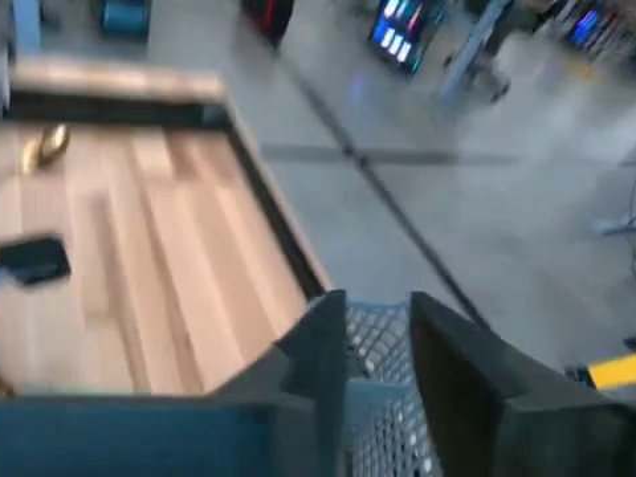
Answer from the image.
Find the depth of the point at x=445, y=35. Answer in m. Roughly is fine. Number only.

3.8

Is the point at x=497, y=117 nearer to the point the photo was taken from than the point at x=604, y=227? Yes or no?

no

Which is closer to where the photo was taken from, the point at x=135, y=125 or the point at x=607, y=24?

point at x=135, y=125

